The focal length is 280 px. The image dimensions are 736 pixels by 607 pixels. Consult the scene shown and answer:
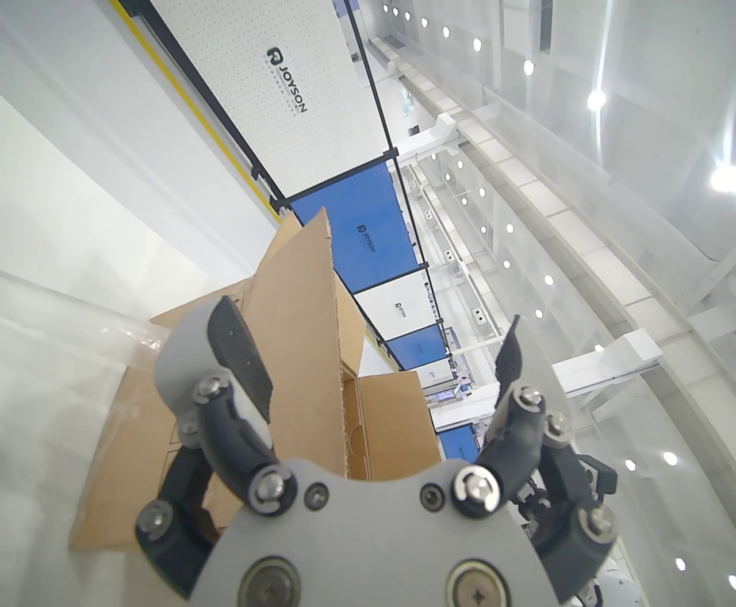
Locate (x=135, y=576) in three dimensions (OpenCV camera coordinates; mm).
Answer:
(-221, 250, 221)

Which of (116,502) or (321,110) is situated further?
(321,110)

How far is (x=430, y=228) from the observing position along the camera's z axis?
7.33m

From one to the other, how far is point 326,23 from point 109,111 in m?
1.28

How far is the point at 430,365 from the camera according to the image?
5102 mm

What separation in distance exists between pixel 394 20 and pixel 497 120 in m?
4.11

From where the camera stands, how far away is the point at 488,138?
6192 millimetres

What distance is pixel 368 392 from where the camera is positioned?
48.3cm

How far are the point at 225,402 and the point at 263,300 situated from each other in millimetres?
186

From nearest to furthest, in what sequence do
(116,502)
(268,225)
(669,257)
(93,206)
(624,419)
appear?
(116,502), (93,206), (268,225), (669,257), (624,419)

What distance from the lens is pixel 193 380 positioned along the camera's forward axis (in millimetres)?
79

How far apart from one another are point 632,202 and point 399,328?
13.392 feet

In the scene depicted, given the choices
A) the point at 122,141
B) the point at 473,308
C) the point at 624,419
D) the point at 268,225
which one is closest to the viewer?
the point at 122,141

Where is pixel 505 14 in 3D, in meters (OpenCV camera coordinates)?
(2.314, -5.194, 4.482)

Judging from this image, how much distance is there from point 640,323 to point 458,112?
6091mm

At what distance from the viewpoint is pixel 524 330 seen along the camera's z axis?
0.11 m

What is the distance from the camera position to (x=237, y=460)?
65 mm

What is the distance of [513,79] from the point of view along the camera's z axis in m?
5.20

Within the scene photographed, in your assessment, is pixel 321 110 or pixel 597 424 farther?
pixel 597 424

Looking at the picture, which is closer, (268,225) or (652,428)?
(268,225)

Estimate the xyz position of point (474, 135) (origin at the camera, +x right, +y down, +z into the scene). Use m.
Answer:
(2.291, -3.949, 6.325)

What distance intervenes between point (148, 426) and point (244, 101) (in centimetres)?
222.7

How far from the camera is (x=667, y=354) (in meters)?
3.61
